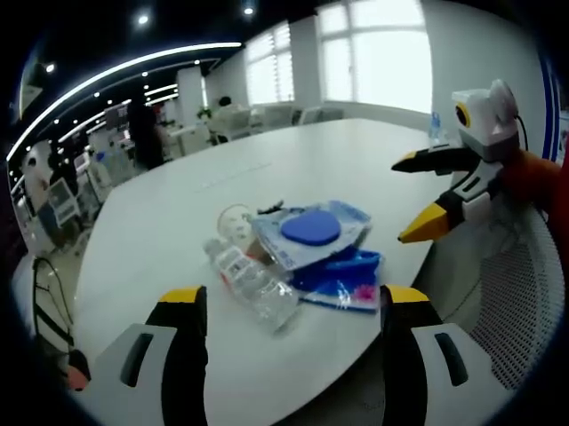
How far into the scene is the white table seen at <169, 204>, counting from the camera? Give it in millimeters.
~478 millimeters
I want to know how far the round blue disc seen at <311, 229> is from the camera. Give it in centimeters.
~29.1 centimeters
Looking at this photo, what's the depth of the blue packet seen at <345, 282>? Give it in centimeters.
~23.1 centimeters
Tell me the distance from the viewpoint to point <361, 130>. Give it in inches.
~46.7 inches
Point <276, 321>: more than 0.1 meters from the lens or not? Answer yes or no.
Yes
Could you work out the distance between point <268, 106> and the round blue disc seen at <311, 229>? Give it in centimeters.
~286.9 centimeters
